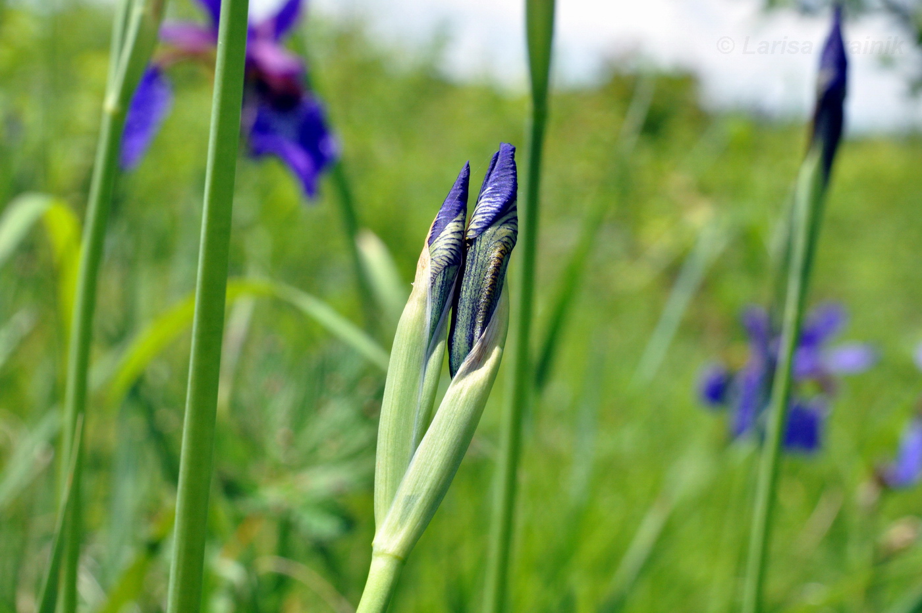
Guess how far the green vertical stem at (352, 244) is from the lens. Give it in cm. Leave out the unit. 26
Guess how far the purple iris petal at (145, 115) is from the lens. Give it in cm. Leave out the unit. 30
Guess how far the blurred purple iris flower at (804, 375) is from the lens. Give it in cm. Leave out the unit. 41
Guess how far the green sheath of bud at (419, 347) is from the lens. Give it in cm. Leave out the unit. 14
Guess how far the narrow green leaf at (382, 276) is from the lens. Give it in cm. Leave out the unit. 25
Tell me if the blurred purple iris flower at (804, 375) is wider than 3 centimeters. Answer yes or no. yes
